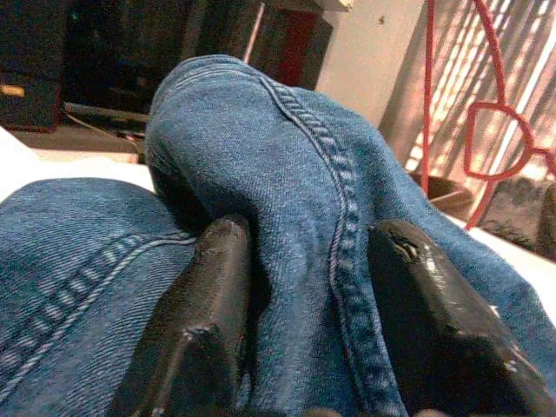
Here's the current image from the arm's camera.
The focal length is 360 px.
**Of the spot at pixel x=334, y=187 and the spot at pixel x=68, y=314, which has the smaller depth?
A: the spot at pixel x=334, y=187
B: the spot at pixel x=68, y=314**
B

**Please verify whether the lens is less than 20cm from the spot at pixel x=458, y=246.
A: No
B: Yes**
B

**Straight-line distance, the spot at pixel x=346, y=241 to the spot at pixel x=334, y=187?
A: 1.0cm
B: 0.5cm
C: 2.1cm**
C

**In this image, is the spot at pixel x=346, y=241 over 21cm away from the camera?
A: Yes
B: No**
B

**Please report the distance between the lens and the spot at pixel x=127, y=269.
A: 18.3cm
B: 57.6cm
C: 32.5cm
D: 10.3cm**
D

